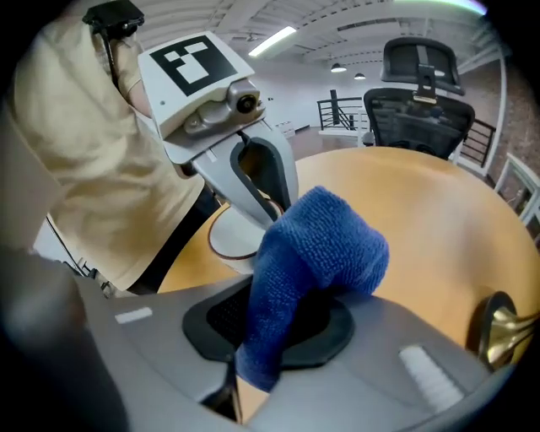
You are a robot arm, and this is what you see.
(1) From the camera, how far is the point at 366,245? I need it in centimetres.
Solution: roughly 6.1 centimetres
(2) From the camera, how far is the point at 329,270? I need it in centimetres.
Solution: roughly 6.4 centimetres
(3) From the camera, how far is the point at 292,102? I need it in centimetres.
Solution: roughly 333.5 centimetres
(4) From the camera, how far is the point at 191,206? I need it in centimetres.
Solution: roughly 32.2 centimetres
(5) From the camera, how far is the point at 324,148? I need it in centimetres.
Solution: roughly 238.8 centimetres
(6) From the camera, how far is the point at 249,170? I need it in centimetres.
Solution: roughly 14.7 centimetres
